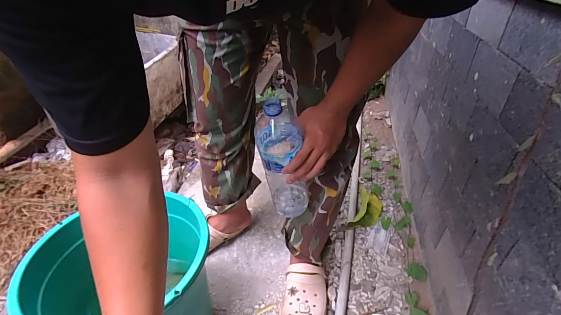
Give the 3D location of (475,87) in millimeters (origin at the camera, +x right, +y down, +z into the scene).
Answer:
(438, -157, 660)

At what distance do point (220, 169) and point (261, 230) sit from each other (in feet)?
1.055

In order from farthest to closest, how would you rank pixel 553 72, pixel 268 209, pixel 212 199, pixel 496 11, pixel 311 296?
pixel 268 209 → pixel 212 199 → pixel 311 296 → pixel 496 11 → pixel 553 72

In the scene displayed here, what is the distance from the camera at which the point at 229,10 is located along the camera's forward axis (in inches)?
12.02

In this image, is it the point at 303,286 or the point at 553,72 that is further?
the point at 303,286

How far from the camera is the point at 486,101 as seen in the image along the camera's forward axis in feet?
1.995

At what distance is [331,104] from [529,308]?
1.430ft

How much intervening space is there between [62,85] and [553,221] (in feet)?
1.970

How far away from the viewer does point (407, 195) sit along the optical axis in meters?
1.089

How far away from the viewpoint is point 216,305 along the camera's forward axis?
0.804 meters

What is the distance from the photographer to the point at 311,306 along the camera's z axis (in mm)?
725

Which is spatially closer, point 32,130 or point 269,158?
point 269,158

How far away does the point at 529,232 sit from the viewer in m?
0.448

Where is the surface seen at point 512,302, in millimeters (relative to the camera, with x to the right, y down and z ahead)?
(376, 236, 477)

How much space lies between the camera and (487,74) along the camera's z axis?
2.010ft

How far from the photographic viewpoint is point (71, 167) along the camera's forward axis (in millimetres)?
1216

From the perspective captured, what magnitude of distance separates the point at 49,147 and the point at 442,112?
1.616 meters

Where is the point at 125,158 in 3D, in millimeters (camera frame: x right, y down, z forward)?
(-170, 2, 325)

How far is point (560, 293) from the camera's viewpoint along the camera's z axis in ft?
1.264

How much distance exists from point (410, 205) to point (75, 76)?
1.039 metres

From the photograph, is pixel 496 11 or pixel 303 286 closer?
pixel 496 11

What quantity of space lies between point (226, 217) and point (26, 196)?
0.738 metres

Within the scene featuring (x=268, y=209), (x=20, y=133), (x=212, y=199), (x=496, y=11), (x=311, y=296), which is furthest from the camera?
(x=20, y=133)
